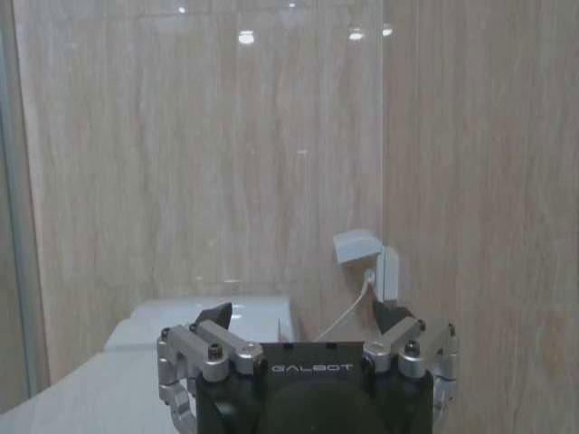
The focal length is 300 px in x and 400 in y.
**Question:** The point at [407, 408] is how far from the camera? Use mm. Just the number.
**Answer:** 121

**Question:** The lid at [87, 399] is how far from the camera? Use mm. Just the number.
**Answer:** 514

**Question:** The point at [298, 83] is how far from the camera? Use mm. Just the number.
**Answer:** 831

